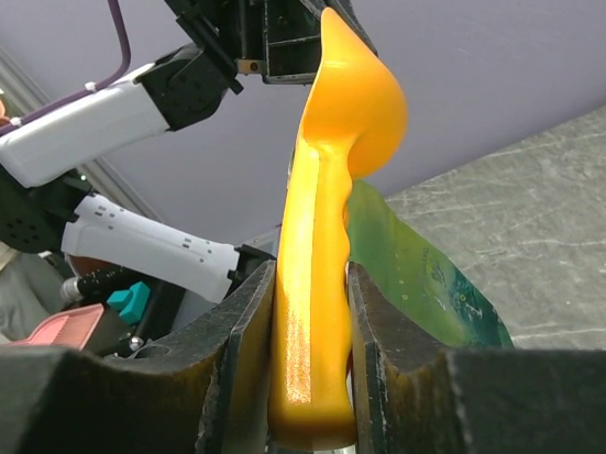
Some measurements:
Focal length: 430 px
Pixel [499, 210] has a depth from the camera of 61.7 centimeters.
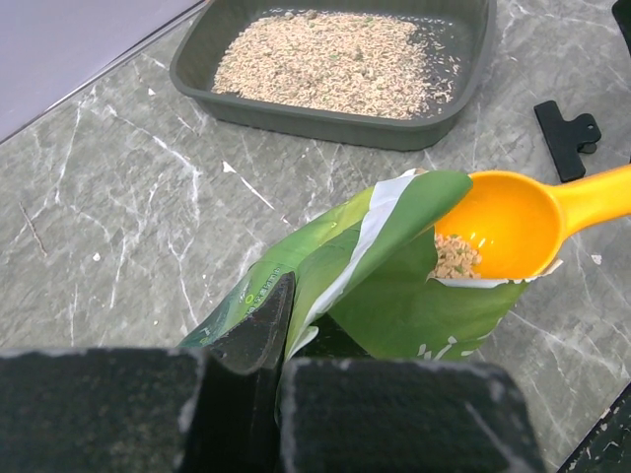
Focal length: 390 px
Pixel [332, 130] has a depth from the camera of 41.9 centimeters.
